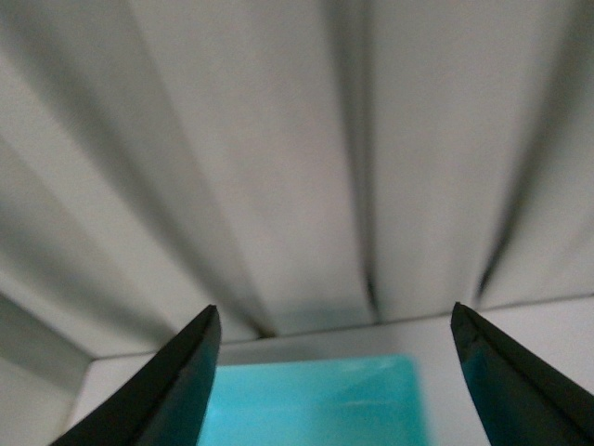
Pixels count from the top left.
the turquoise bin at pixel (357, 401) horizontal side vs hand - Right.
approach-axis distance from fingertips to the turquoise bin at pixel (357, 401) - 6 in.
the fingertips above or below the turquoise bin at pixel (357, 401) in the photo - Above.
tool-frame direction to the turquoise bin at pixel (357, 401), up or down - Down.
